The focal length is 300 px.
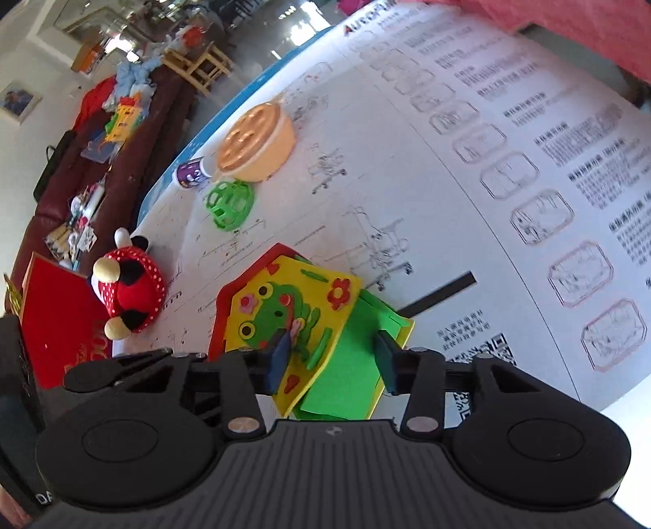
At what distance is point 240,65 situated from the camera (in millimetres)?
2184

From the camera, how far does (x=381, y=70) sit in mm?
304

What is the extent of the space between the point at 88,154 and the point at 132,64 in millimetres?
986

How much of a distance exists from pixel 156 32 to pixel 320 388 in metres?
5.33

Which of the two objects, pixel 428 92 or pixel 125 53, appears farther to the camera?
pixel 125 53

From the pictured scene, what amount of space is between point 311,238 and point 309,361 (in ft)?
0.50

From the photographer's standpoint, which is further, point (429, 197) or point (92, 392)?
point (429, 197)

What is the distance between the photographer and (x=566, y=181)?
0.16 metres

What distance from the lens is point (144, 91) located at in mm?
1727

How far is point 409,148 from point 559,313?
17.6 cm

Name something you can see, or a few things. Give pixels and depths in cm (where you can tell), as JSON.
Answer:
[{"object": "brown sofa", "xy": [122, 155], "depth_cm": 151.9}, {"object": "red box", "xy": [61, 322]}]

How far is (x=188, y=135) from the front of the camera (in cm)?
201.8

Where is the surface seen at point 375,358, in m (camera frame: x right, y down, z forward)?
(0.019, 0.042, 0.131)

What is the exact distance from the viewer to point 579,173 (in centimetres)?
15.4

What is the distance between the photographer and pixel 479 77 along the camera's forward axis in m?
0.23

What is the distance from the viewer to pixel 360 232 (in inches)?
9.44

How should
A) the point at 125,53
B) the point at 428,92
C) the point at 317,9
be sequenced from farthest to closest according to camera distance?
the point at 125,53, the point at 317,9, the point at 428,92

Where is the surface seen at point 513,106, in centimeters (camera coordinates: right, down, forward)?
(15.1, -13.1, 19.9)
